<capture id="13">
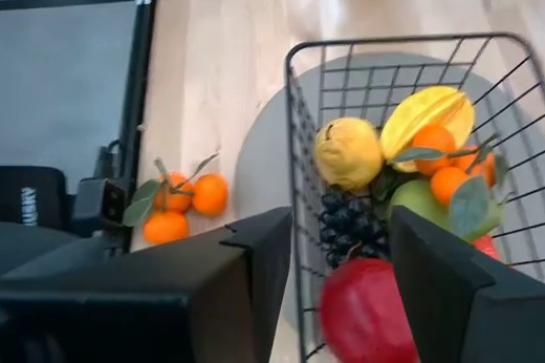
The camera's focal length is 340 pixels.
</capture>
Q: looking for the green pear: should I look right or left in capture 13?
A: Right
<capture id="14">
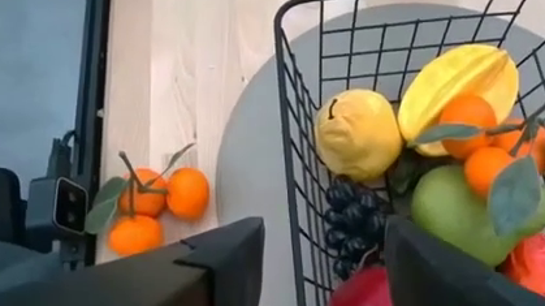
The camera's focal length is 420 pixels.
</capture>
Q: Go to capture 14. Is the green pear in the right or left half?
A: Right
